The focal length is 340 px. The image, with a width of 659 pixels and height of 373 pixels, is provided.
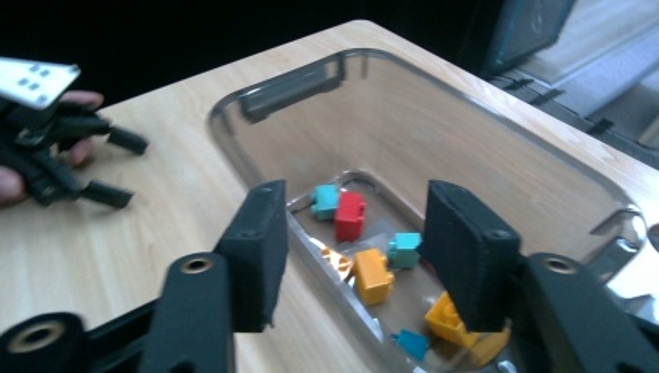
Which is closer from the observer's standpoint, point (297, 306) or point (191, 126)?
point (297, 306)

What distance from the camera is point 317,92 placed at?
0.949ft

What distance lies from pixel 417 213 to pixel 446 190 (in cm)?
24.5

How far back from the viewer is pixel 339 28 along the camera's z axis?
1.965ft

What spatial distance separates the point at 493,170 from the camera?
0.799 feet

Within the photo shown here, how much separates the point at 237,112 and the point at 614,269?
24.1cm

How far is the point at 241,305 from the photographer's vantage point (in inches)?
2.94

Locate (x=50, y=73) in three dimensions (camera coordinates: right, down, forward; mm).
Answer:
(-244, -99, 295)

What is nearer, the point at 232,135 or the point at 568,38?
the point at 232,135

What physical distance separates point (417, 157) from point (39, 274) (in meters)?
0.355

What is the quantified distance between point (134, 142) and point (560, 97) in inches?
68.12

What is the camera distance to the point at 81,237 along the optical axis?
1.069 feet

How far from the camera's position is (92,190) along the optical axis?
0.316 m

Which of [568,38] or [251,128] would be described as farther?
[568,38]

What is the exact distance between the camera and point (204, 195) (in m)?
0.355

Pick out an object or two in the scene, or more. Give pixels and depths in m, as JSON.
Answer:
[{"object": "orange block", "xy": [373, 275], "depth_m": 0.250}, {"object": "red block", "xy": [350, 215], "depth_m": 0.289}, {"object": "teal block", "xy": [403, 249], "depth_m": 0.266}, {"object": "bin", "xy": [296, 86], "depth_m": 0.274}]

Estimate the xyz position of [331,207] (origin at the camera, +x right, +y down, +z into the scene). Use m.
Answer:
(0.003, 0.020, 0.314)

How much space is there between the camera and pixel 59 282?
0.296 m
